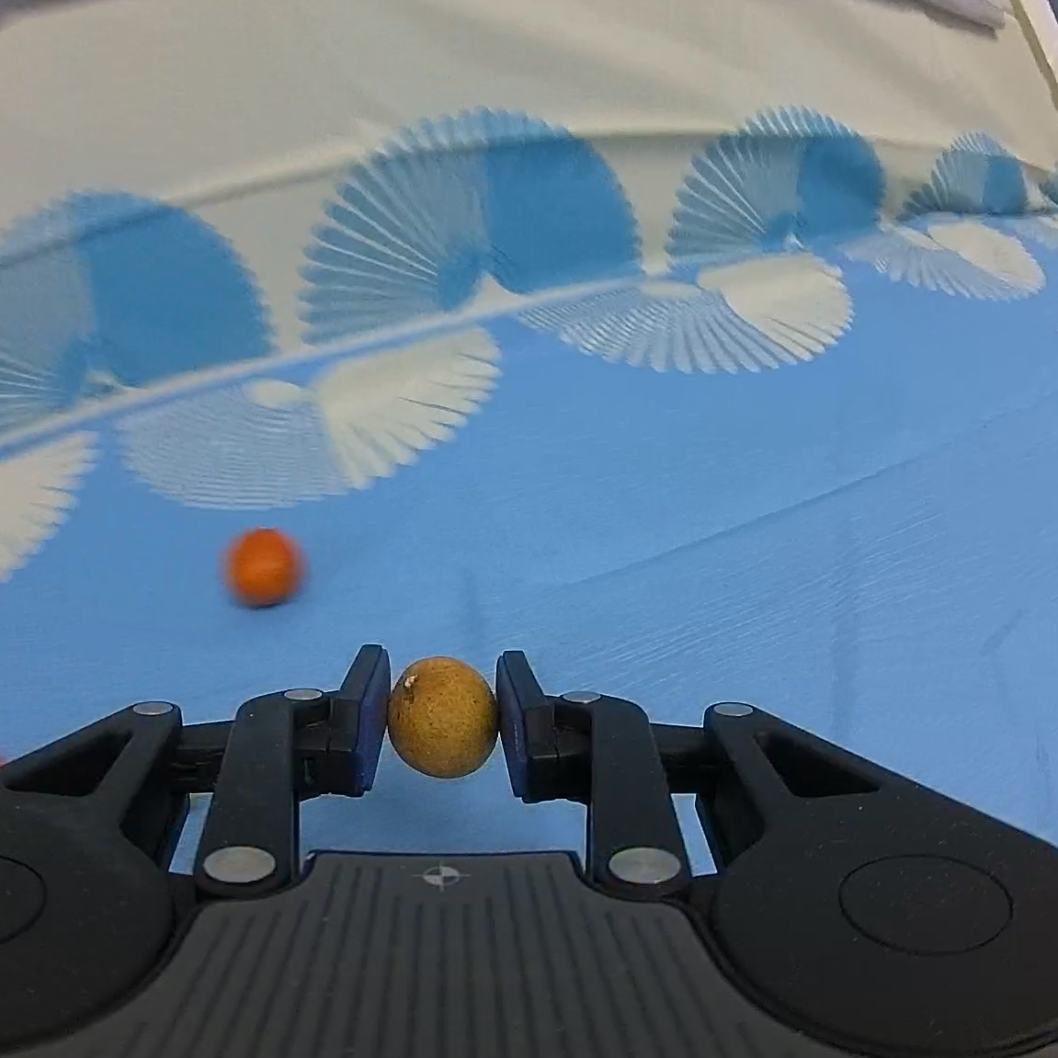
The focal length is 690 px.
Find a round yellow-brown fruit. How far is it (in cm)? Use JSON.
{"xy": [441, 702], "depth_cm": 12.4}
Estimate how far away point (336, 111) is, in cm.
43.1
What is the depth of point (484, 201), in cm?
48.4
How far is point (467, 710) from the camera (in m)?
0.12
